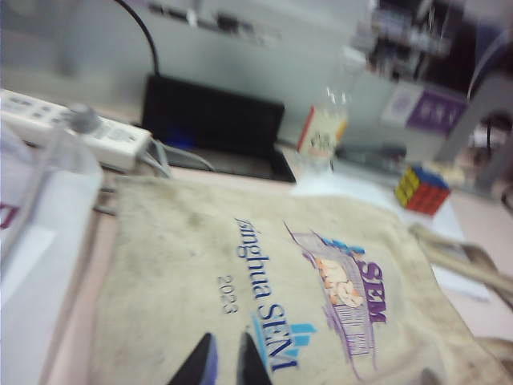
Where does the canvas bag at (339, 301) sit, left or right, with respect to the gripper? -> Right
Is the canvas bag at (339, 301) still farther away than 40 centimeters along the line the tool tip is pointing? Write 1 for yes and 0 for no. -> 0
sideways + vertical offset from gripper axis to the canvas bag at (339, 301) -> Right by 7.9 centimeters, down by 17.6 centimeters
